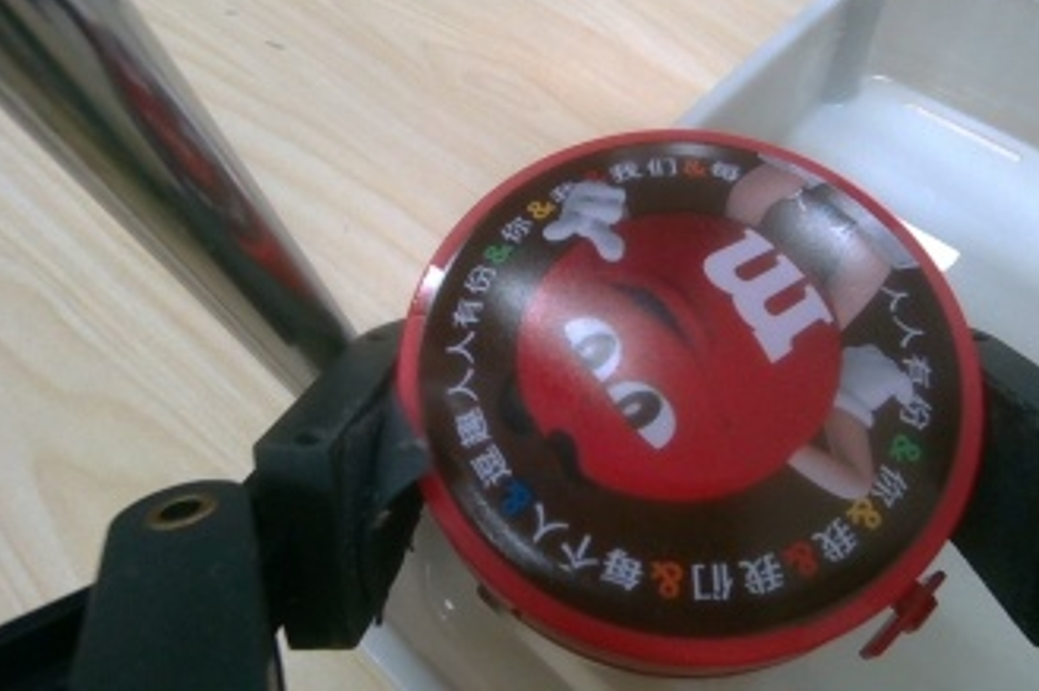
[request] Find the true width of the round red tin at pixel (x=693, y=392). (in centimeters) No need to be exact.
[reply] About 7 cm.
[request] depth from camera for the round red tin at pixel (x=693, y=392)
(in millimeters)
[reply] About 76 mm.
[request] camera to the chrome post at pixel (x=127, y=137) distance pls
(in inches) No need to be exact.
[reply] About 2 in.
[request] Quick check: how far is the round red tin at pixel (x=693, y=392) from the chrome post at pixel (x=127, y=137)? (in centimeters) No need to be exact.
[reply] About 6 cm.
